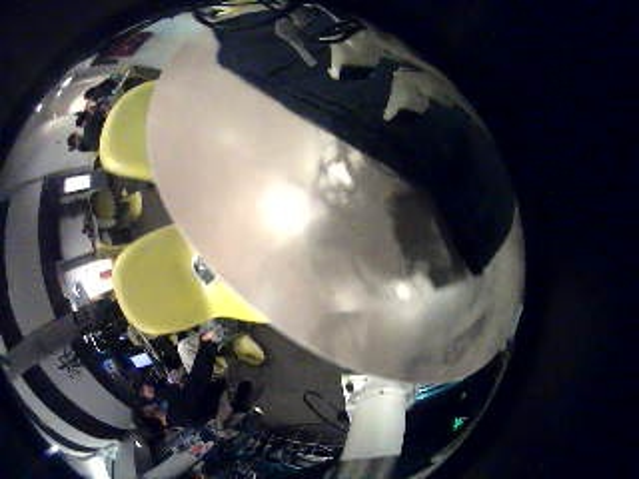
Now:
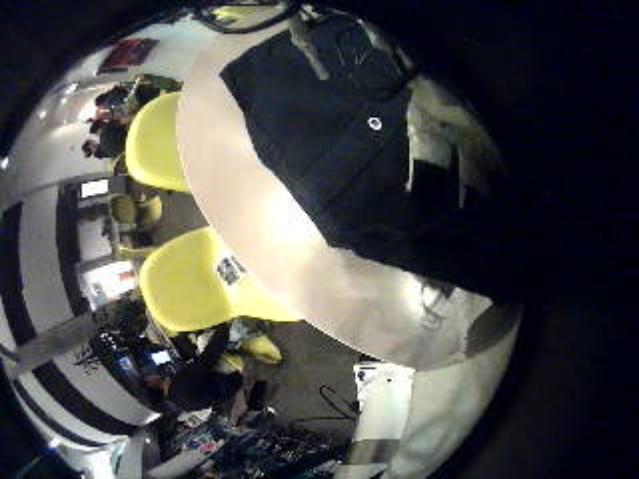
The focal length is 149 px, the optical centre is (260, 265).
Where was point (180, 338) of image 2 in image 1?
[161, 340]
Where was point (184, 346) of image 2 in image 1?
[165, 348]
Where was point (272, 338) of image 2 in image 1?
[255, 337]
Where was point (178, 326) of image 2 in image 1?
[151, 327]
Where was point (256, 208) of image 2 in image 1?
[215, 188]
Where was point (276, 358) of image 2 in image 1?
[260, 358]
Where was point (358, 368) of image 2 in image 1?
[345, 379]
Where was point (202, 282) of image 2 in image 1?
[178, 281]
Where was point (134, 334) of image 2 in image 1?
[118, 335]
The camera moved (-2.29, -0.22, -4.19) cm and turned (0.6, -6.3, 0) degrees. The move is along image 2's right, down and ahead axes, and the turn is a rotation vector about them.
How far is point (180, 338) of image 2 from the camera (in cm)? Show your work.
Same point in image 1: (161, 340)
Lens distortion: too large to triangulate
Depth by eye: about 155.2 cm
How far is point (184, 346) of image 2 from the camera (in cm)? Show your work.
Same point in image 1: (165, 348)
Lens distortion: too large to triangulate
Depth by eye: about 152.7 cm
